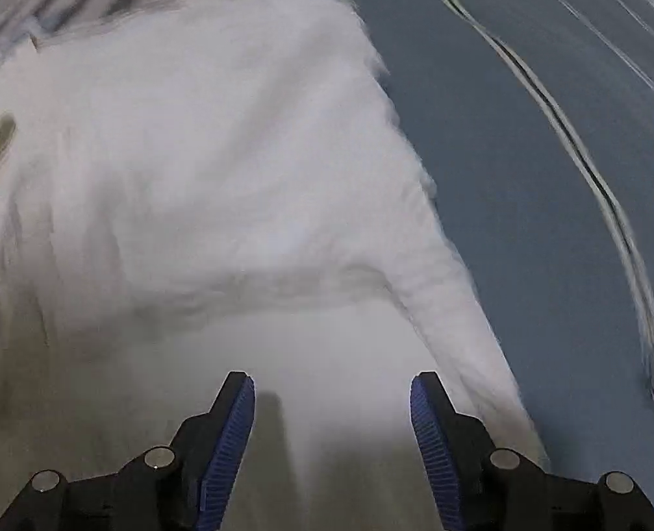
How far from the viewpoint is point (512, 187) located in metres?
0.196

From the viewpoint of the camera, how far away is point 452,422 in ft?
0.279

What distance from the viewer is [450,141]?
0.213 meters

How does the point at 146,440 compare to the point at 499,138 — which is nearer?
the point at 146,440

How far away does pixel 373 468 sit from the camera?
134 mm

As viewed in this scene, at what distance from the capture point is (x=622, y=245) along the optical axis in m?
0.175

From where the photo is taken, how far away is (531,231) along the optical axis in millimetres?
182

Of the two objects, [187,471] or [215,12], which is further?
[215,12]

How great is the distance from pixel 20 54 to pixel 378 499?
1.656ft

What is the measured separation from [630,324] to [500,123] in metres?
0.140

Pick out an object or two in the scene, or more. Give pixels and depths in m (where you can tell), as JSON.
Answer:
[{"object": "blue sheet", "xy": [590, 101], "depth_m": 0.238}, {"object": "white garment", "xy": [175, 192]}]

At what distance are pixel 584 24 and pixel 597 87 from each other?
0.486 feet

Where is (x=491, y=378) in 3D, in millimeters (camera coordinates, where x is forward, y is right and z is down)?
(147, 66, 45)

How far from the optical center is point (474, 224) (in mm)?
185

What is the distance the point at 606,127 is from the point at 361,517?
283mm

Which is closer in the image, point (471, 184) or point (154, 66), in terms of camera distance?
point (471, 184)

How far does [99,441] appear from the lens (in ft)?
0.436

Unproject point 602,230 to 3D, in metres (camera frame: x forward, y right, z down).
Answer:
(0.180, 0.148, -0.020)
